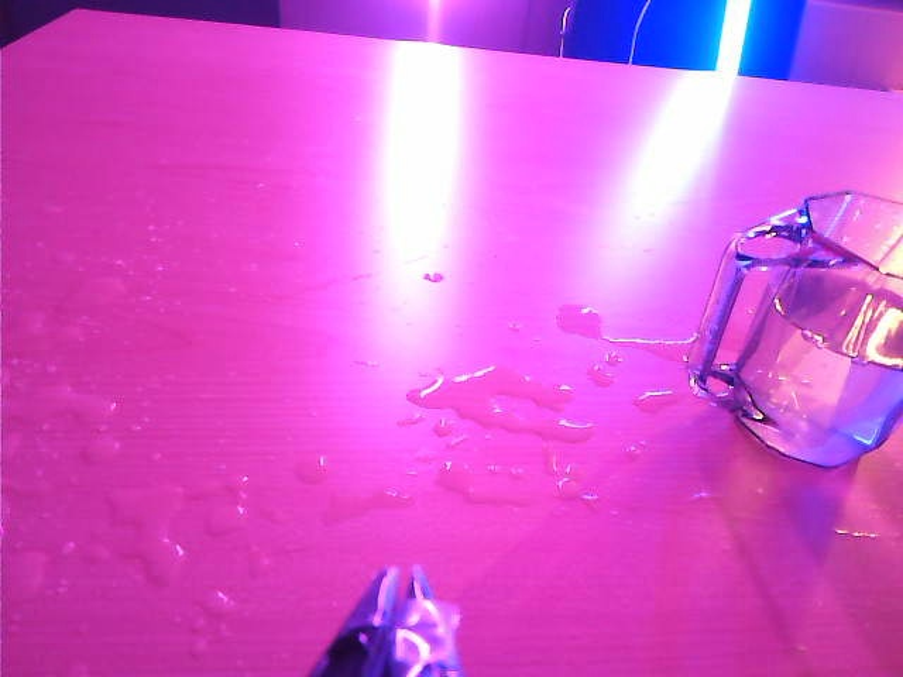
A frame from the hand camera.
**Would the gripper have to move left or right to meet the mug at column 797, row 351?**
right

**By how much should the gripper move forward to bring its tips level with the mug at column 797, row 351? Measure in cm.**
16.8 centimetres

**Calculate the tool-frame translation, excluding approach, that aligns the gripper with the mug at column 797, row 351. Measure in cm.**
right: 14.6 centimetres, down: 5.4 centimetres

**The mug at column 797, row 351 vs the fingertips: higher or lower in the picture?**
higher

